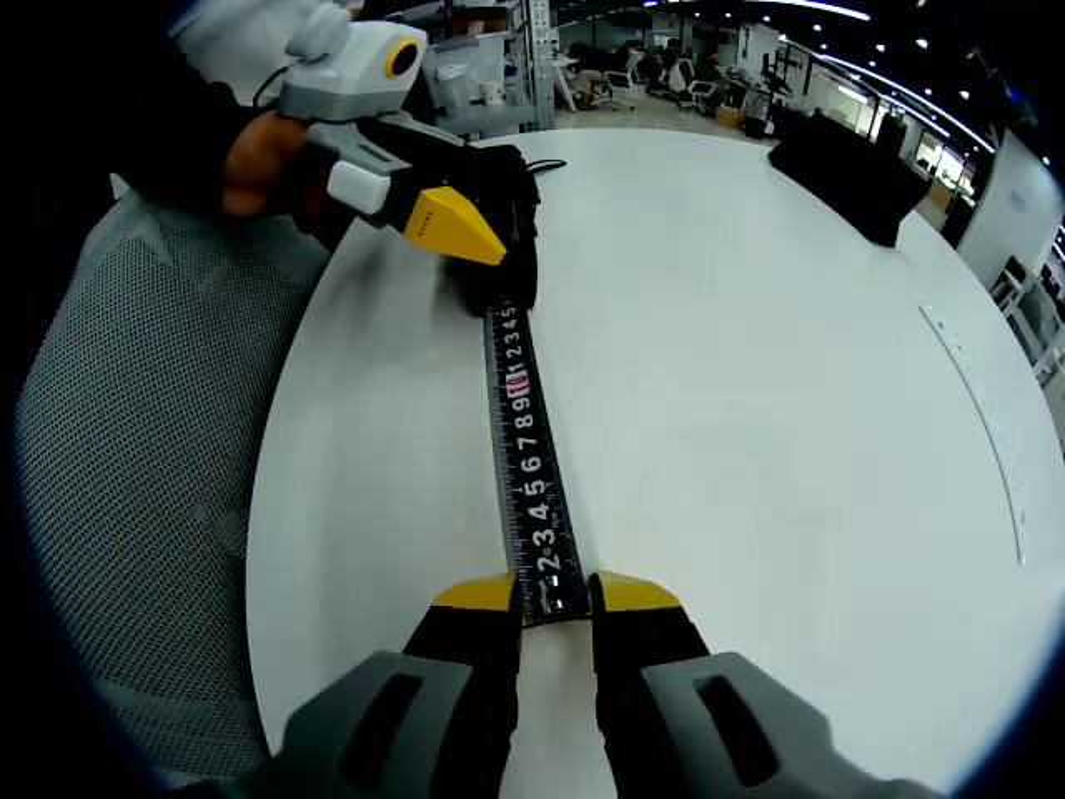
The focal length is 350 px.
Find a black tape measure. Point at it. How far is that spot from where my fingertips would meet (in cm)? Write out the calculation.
Where the fingertips would meet: at (556, 569), depth ≈ 12.5 cm
Black tape measure: at (541, 545), depth ≈ 11.8 cm
Forward = object depth - fingertip depth = 11.8 - 12.5 = -0.7 cm
Right of the fingertips ≈ -0.5 cm
Down from the fingertips ≈ -1.4 cm
Total distance = sqrt(forward^2 + right^2 + down^2) = sqrt((-0.7)^2 + (-0.5)^2 + (-1.4)^2) = 1.6 cm
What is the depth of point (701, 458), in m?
0.145
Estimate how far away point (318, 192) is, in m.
0.138
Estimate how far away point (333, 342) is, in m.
0.203
